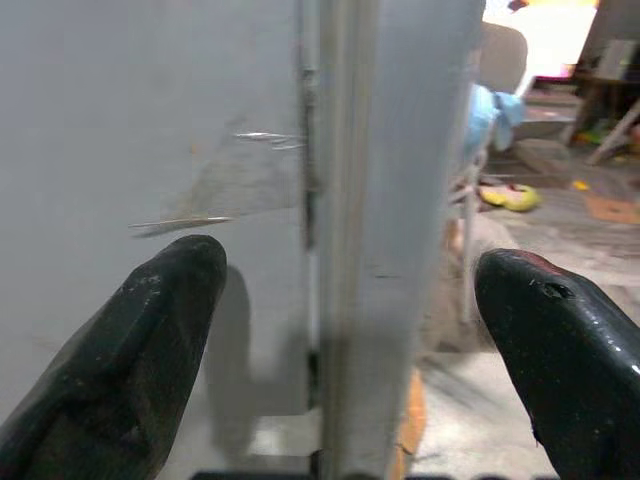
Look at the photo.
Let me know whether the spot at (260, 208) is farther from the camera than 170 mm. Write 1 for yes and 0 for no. 0
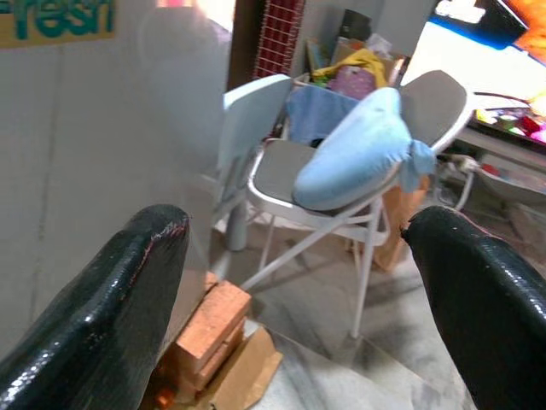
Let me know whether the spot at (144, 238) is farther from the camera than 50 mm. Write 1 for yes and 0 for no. 1
